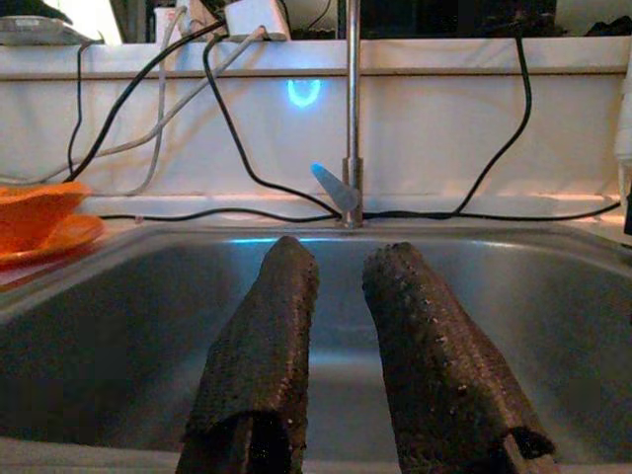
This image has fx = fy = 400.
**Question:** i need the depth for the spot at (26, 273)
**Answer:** around 0.323 m

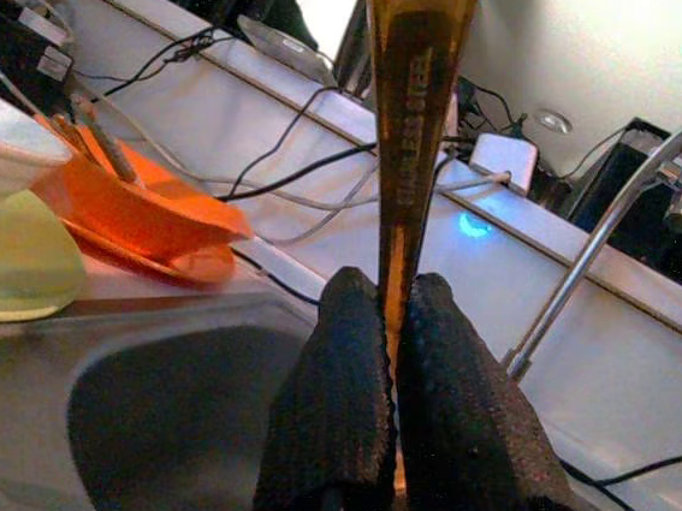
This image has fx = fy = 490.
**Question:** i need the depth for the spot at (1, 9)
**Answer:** around 0.608 m

